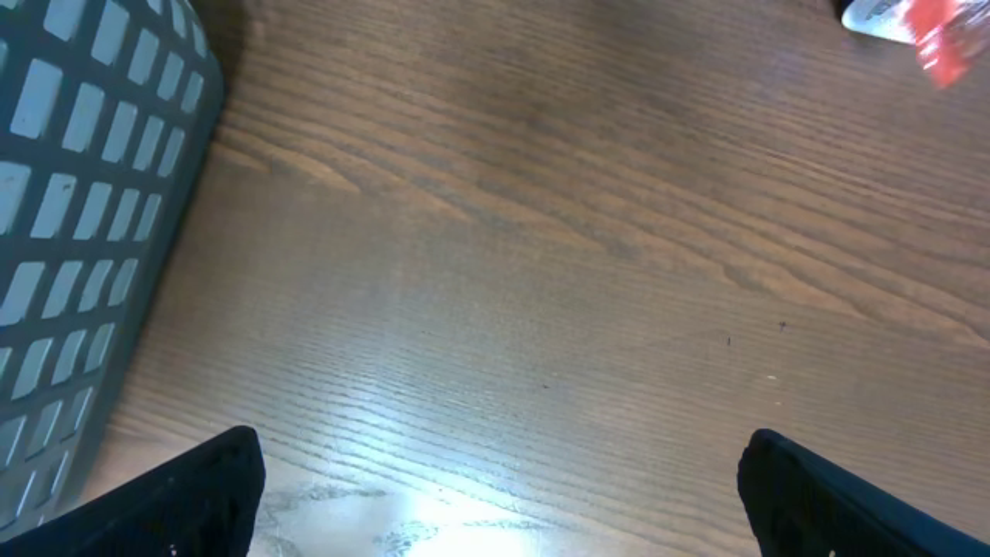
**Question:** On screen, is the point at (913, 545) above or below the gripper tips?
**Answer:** Below

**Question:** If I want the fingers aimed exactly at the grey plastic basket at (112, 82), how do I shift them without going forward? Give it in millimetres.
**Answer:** 157 millimetres to the left; 55 millimetres up

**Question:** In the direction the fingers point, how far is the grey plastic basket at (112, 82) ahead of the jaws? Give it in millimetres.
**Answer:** Around 145 millimetres

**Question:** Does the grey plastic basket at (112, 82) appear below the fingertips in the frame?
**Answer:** No

